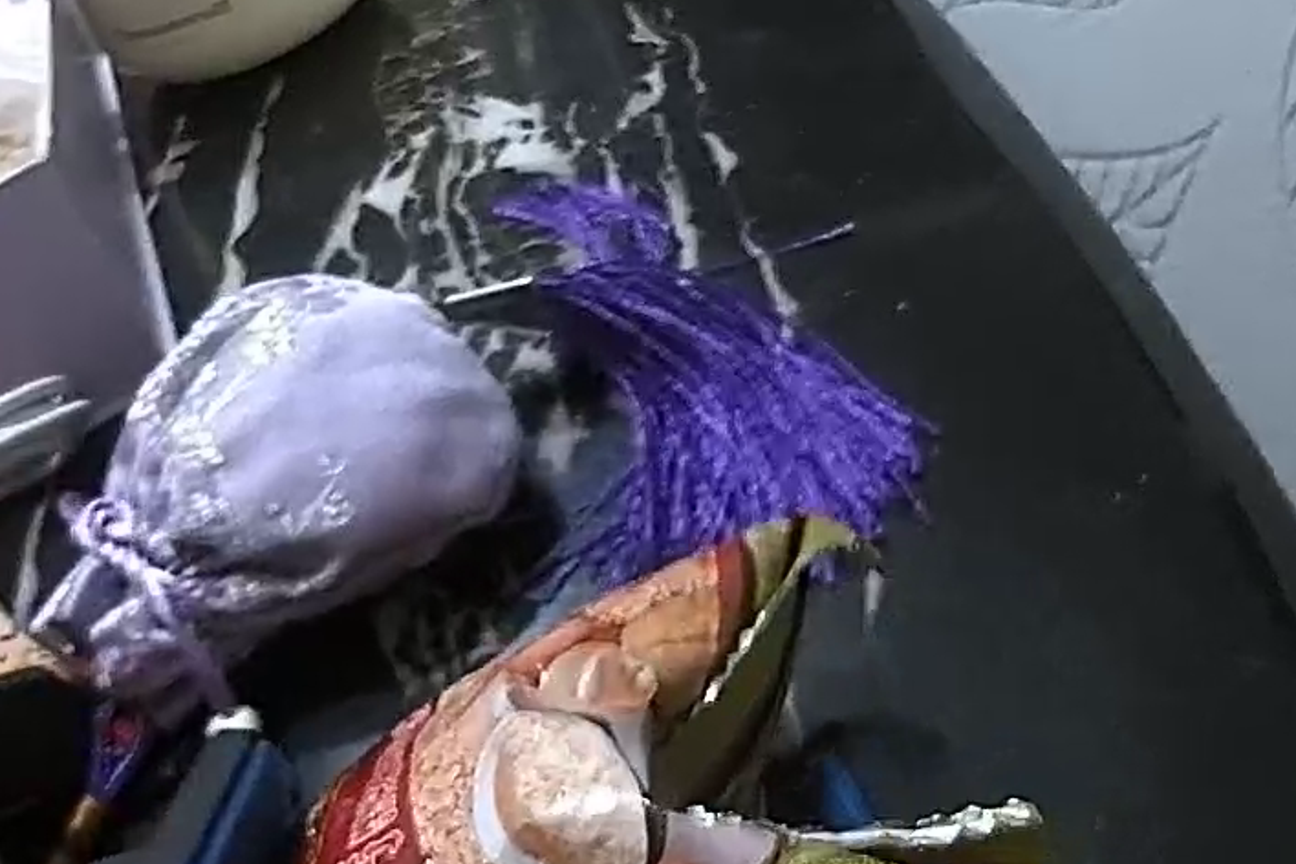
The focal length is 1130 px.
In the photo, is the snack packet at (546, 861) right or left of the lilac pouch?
right
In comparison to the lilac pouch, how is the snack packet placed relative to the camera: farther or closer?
closer
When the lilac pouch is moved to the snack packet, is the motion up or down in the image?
down
